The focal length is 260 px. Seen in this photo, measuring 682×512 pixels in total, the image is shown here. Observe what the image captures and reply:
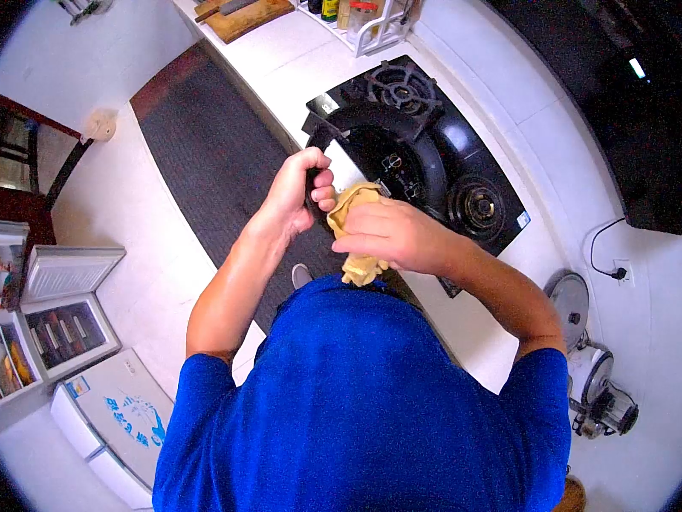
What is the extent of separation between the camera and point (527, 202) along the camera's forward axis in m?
0.751

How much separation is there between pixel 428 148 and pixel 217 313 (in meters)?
0.687

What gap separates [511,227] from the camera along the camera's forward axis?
2.428 feet

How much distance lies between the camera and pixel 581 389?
24.22 inches

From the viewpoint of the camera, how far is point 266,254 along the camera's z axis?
1.041 feet

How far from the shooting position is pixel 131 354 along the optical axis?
1.442m

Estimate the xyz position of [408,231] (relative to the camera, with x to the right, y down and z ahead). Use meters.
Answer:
(0.072, -0.027, 0.274)

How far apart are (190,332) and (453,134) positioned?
84.8 cm

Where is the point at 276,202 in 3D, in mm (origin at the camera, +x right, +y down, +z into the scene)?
(-74, -61, 293)

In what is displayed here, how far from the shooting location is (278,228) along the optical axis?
307 millimetres

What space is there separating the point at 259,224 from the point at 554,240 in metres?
1.005

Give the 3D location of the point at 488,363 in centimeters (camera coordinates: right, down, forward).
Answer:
(50.3, 37.1, 74.2)

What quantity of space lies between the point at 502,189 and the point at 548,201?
7.58 inches

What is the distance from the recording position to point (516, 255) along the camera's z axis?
2.447 ft

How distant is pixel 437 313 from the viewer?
2.461ft

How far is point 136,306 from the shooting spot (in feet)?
4.996

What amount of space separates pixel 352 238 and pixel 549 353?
0.314 m
